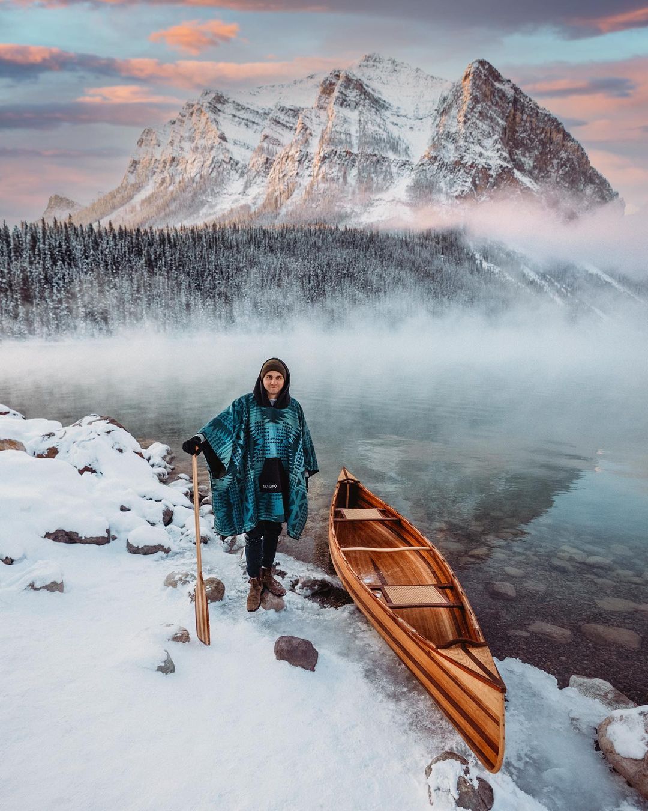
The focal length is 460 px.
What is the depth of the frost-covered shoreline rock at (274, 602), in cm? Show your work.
Opposite edges: (260, 603), (285, 603)
Real span: about 30.5 cm
Span in pixels = 285 - 260 = 25 px
Depth = focal length * real span / span in pixels = 460 * 30.5 / 25 = 561.2 cm
